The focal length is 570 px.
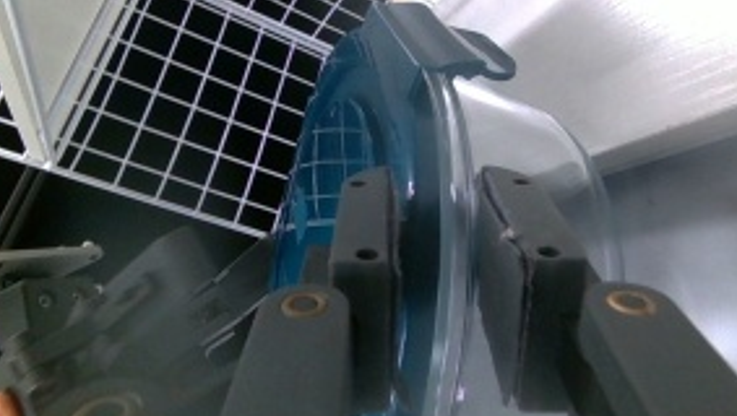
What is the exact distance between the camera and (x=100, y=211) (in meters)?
1.236

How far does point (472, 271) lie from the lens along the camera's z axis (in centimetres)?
9.6

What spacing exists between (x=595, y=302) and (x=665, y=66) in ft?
0.373

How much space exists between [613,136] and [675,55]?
28mm

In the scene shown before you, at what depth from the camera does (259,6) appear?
1.356 ft

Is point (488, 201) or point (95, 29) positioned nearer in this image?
point (488, 201)

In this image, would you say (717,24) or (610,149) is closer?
(717,24)

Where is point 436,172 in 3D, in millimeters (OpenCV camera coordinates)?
(13, -7, 106)

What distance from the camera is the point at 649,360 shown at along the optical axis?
6.1 centimetres

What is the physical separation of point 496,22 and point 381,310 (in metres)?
0.215

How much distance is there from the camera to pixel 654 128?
152mm

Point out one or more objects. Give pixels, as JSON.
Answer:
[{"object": "glass bowl", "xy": [540, 159]}, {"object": "blue lid", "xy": [324, 183]}]

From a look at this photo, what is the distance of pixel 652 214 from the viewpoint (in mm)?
155

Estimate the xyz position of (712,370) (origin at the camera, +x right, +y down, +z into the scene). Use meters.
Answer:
(0.036, 0.017, 0.058)

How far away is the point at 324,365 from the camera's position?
6.3cm

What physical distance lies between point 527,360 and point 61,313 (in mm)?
259

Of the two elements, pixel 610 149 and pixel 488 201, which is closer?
pixel 488 201

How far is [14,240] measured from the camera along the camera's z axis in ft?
3.802
